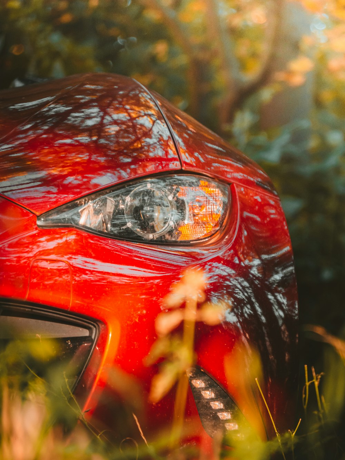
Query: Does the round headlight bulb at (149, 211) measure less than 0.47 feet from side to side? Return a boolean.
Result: True
